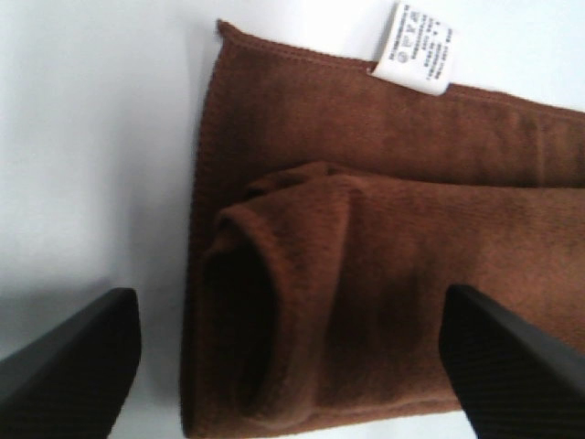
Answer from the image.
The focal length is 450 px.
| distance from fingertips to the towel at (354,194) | 0.04 meters |
